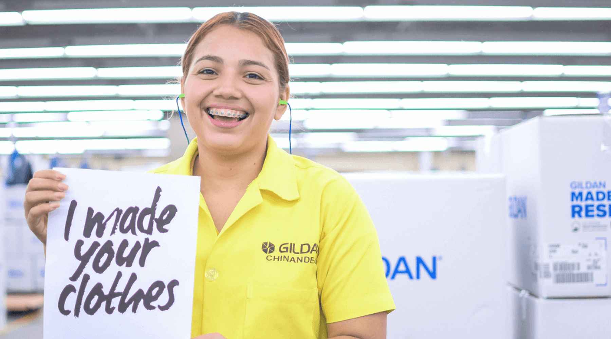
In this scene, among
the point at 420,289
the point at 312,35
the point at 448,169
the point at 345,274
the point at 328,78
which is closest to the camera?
the point at 345,274

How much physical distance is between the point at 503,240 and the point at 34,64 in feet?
25.3

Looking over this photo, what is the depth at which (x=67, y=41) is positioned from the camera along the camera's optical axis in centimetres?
635

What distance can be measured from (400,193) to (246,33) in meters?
0.75

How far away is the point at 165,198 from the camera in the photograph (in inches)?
36.6

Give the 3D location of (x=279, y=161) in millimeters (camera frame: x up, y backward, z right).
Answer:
(20, -1117, -60)

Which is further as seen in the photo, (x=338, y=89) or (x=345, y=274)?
(x=338, y=89)

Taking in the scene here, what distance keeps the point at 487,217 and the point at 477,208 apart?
0.04 m

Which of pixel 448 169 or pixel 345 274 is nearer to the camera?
pixel 345 274

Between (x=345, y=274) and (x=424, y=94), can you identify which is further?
(x=424, y=94)

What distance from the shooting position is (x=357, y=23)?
6.00 meters

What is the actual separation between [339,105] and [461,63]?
3.47 metres

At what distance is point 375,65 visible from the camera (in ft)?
23.9

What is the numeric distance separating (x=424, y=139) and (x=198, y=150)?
13931mm

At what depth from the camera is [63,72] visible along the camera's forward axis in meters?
7.60

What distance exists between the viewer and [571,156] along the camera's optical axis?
4.97 feet

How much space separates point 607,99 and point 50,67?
7.76 meters

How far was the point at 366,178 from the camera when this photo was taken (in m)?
1.52

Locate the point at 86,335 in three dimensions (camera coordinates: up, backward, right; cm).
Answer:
(-31, -88, -41)

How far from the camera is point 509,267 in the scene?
1.59 meters

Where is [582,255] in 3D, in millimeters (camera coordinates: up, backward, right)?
(-279, -1529, 893)

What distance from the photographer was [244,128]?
1011 mm

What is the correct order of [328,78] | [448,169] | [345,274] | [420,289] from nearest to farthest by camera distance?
[345,274] < [420,289] < [328,78] < [448,169]
